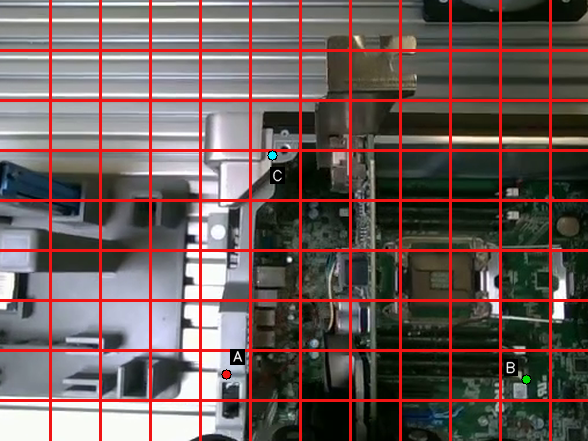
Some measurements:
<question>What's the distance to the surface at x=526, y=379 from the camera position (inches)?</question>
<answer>15.3 inches</answer>
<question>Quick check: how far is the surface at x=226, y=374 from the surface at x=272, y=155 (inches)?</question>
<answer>5.1 inches</answer>
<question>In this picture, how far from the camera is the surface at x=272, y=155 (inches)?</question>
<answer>10.7 inches</answer>
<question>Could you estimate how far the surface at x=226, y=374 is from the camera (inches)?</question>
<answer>10.1 inches</answer>
